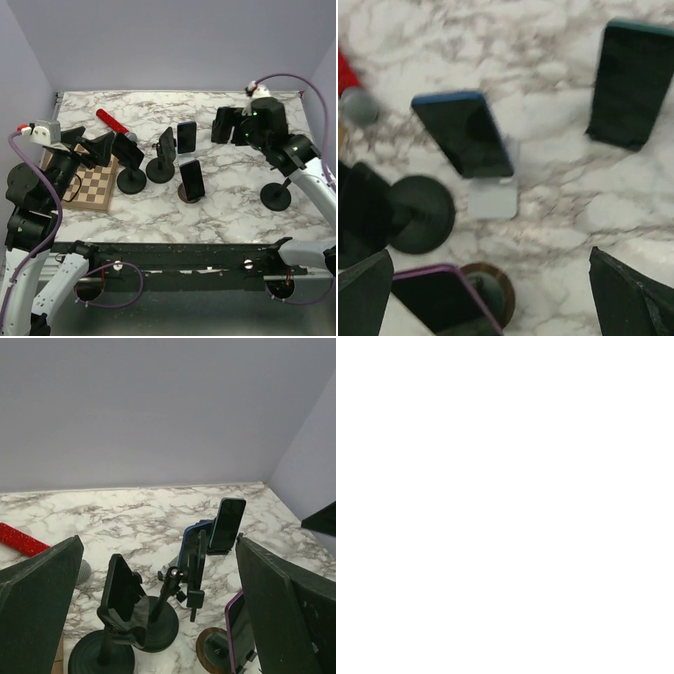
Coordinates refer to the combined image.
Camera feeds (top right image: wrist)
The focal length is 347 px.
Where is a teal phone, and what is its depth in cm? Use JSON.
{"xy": [633, 84], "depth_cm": 33.6}
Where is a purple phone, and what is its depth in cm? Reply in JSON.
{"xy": [445, 303], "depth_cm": 32.6}
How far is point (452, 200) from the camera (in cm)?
47.0
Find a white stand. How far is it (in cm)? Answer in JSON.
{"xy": [491, 200], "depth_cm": 45.2}
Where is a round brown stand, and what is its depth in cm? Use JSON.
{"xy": [494, 294], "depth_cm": 42.4}
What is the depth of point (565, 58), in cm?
46.7
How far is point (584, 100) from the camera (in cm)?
45.1
